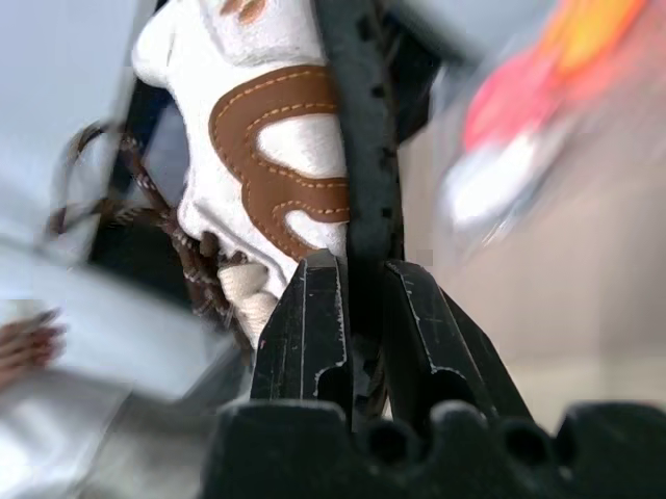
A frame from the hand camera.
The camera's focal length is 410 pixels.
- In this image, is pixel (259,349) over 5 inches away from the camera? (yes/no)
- no
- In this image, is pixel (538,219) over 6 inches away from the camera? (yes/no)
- yes
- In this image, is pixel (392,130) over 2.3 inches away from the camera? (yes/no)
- yes
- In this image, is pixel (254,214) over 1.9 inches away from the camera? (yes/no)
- yes
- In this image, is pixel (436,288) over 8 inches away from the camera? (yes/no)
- no
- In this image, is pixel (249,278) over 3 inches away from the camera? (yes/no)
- yes
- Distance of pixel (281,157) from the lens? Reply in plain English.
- I'd say 4 inches.
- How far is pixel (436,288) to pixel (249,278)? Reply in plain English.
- I get 3 inches.
